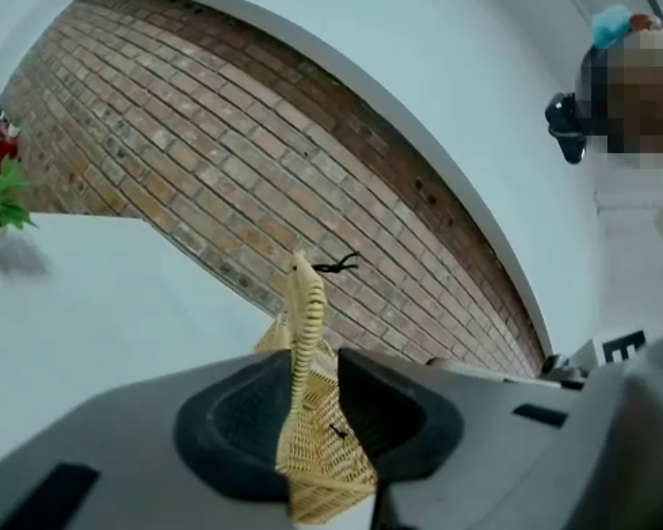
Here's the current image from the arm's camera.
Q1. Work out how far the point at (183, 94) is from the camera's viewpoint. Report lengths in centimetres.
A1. 39.4 centimetres

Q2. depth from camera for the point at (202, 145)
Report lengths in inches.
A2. 17.4 inches

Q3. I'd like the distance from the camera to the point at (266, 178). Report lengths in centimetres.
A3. 50.5 centimetres

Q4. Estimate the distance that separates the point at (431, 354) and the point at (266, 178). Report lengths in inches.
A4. 34.2 inches

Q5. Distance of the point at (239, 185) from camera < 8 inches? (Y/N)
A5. N

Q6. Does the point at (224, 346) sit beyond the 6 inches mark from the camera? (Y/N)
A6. Y

